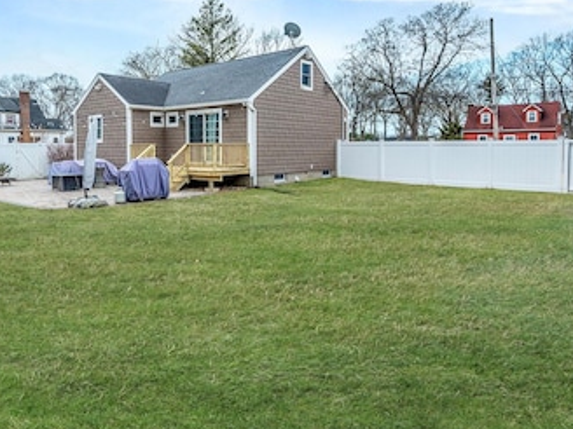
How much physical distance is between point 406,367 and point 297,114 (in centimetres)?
1606

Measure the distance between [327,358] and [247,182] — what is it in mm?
14050

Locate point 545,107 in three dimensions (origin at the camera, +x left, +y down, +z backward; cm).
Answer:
(-1776, -760, -3735)

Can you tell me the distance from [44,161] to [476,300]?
23.1 meters

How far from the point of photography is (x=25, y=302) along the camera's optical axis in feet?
17.2

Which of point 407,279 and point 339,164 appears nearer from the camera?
point 407,279

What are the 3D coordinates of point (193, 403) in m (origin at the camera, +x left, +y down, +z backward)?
(0.61, 1.18, -3.39)

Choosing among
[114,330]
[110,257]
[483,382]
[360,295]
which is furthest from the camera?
[110,257]

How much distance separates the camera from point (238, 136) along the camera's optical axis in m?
18.0

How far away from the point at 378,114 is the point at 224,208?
3200cm

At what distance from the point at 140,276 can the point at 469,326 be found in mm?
3653

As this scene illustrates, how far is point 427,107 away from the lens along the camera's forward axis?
39528mm

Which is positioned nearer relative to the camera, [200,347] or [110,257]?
[200,347]

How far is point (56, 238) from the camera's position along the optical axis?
27.9 ft

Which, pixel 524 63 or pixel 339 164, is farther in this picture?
pixel 524 63

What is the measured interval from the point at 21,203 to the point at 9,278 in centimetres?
884

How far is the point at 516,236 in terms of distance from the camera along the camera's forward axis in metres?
9.11

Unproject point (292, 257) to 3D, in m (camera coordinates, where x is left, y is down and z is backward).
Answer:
(-0.05, 0.57, -7.38)

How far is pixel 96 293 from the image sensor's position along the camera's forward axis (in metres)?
5.60

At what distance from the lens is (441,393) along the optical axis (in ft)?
12.1

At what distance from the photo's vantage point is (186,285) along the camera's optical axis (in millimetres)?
5980

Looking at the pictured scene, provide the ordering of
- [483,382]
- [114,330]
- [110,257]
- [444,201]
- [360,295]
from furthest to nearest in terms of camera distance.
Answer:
[444,201], [110,257], [360,295], [114,330], [483,382]

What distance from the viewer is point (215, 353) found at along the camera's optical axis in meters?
4.17
